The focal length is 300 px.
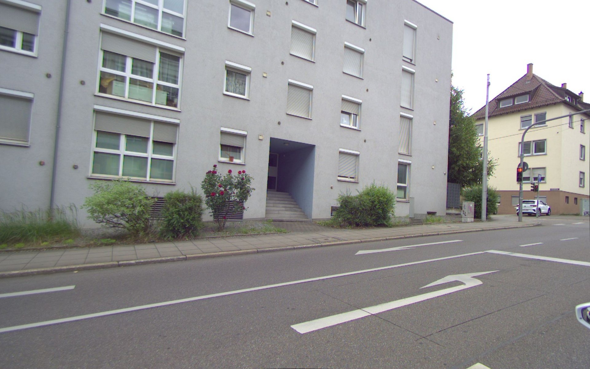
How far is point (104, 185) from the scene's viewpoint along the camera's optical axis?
9.12 meters

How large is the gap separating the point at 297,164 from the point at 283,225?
4.75m

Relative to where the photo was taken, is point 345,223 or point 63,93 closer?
point 63,93

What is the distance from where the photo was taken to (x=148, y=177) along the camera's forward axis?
11.3 metres

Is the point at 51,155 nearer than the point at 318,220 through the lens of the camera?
Yes

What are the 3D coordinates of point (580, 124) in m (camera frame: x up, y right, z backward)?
(6.75, 32.18, -34.36)

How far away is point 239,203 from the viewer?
13054 millimetres

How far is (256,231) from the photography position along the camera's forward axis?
1063 cm

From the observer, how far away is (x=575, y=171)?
33.4m

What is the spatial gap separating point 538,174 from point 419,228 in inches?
1141

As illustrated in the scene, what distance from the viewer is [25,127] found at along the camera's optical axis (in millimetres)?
9550

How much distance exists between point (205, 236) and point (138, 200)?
7.21ft

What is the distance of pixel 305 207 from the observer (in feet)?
49.9

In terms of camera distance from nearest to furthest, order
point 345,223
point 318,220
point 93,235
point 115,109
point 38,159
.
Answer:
point 93,235 → point 38,159 → point 115,109 → point 345,223 → point 318,220

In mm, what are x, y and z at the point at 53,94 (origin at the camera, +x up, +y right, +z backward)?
(2854, -7873, -9773)

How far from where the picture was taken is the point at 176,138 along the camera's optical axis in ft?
38.5

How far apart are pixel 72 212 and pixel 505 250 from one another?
13.2m

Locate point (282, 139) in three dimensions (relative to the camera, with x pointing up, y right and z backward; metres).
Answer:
(2.19, -0.73, -14.65)

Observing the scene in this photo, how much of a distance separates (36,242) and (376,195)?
1164 centimetres

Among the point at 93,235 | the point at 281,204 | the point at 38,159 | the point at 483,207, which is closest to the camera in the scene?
the point at 93,235

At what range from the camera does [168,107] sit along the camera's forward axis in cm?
1154

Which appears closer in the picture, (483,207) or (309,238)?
(309,238)

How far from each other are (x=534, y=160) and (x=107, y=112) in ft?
128
